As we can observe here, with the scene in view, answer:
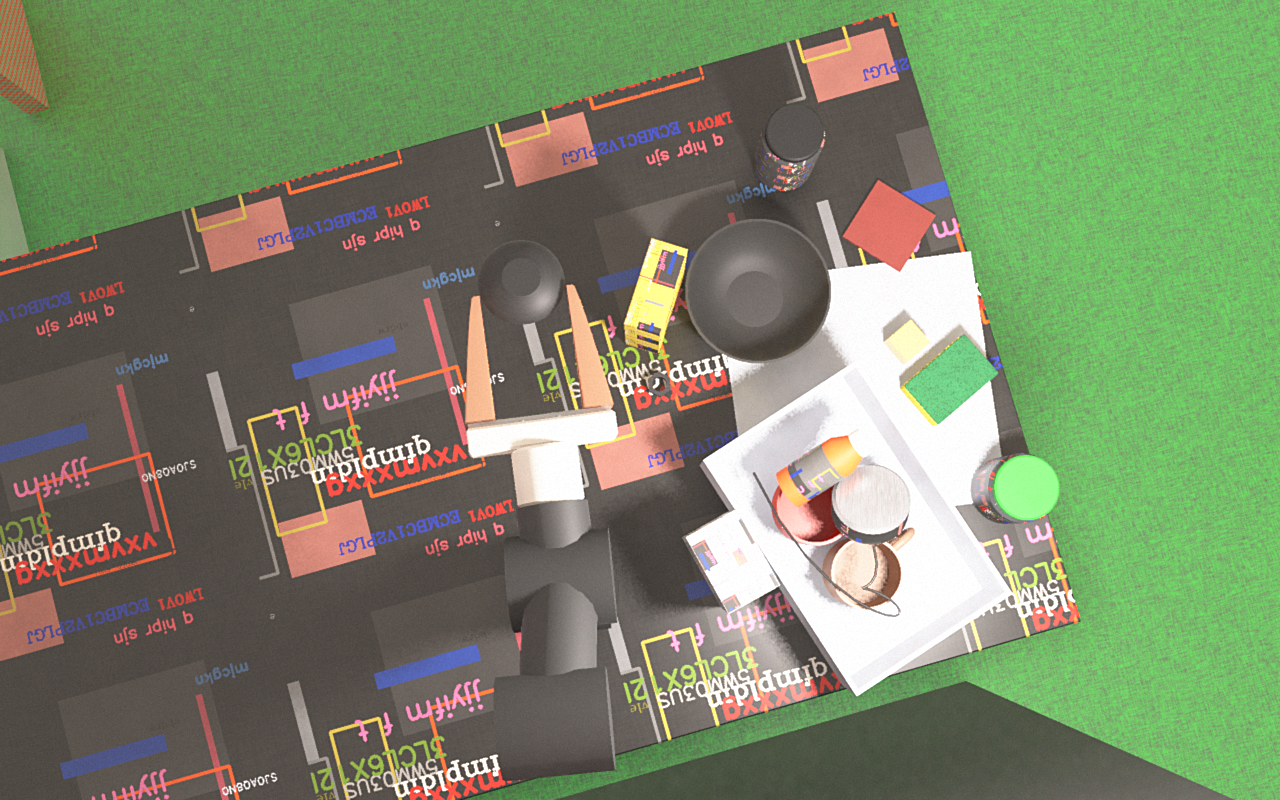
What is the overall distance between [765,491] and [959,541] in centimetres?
22.7

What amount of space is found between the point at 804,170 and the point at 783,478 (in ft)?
1.138

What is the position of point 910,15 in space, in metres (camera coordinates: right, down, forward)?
(0.484, -0.687, 2.797)

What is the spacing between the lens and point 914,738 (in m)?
2.280

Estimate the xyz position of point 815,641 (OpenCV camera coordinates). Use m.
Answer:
(0.199, 0.273, 1.772)

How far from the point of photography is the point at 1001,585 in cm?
168.2

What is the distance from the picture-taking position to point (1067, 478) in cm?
272.5

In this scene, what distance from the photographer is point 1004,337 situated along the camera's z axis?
9.010 ft

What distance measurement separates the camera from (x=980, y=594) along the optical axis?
5.800 ft

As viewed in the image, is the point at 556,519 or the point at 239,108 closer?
the point at 556,519

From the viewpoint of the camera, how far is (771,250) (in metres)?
1.818

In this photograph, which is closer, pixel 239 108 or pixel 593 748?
pixel 593 748

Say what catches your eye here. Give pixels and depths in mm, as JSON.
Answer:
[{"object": "sponge", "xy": [948, 380], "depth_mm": 1784}]

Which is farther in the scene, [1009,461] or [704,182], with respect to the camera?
[704,182]

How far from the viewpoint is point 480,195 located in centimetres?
184.3

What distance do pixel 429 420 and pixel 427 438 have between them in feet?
0.069

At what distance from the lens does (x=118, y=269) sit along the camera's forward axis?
1835mm

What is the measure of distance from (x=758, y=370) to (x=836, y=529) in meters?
0.205
